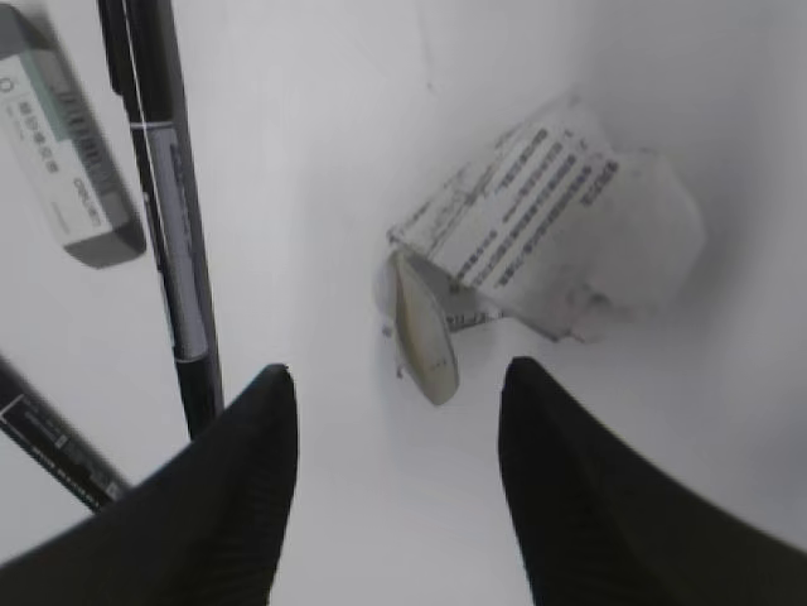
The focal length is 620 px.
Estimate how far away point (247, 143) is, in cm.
15.5
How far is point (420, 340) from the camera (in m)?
0.14
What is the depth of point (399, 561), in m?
0.20
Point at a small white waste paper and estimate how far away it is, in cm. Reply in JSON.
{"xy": [564, 234], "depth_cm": 15.9}
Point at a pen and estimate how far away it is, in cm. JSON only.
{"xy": [139, 25], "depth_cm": 13.9}
